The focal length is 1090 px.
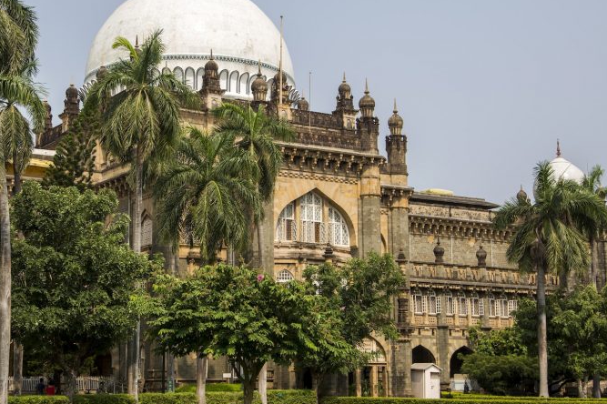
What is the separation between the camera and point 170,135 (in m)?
39.8

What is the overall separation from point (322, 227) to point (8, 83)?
2420 cm

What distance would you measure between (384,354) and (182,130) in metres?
18.6

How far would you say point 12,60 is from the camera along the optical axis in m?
33.7

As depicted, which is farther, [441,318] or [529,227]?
[441,318]

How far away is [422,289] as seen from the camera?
201 feet

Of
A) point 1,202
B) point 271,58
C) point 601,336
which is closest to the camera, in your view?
point 1,202

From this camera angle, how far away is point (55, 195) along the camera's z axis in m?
38.2

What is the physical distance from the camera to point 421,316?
61.2 meters

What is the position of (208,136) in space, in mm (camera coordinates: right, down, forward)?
(-4091, -2852, 46751)

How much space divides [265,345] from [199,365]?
10999mm

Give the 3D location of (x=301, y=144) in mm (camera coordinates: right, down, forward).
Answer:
(-92, -2844, 53394)

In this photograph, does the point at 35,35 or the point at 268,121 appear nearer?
the point at 35,35

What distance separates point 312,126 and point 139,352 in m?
18.0

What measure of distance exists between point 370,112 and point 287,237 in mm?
8002

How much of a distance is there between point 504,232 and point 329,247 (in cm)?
2339

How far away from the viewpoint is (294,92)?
2515 inches

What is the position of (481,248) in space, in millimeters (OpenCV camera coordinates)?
(11395, 2989, 70068)

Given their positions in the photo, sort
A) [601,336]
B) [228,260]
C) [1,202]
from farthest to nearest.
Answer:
[601,336] → [228,260] → [1,202]

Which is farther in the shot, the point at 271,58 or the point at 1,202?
the point at 271,58

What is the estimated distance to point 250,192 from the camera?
4167cm

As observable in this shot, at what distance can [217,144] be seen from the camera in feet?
140

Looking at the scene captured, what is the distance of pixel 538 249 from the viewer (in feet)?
160
